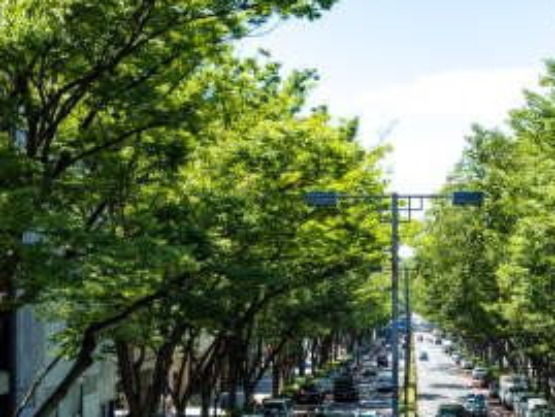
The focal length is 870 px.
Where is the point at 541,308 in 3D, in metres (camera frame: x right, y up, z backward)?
(11.76, -4.46, -37.90)

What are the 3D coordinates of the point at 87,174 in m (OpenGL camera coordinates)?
(-4.30, 0.77, -20.57)

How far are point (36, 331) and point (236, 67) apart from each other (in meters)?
18.4

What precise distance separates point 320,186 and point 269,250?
4276mm

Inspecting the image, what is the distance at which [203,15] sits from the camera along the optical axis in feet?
53.9

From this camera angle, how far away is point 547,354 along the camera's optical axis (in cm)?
4958

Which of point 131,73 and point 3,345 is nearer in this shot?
point 131,73

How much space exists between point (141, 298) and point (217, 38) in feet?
21.0

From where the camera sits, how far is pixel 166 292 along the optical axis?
19.7 meters

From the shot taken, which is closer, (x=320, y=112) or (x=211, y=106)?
(x=211, y=106)

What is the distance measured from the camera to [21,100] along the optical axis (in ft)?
55.3

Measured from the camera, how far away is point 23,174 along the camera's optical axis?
54.9ft

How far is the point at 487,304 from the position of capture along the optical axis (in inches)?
2171

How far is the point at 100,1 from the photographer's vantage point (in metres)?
14.7

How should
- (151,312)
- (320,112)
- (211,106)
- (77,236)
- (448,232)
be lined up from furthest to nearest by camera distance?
(448,232) → (320,112) → (151,312) → (211,106) → (77,236)

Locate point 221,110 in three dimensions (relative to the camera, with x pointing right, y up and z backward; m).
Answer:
(-1.38, 2.48, -22.49)

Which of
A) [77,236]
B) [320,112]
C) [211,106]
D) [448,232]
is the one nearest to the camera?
[77,236]

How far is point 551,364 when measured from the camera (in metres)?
55.2

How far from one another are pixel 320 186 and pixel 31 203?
16035mm

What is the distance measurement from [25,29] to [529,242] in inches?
882

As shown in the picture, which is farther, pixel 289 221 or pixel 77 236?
pixel 289 221

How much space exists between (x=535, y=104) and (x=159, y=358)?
21465mm

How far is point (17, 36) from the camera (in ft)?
41.1
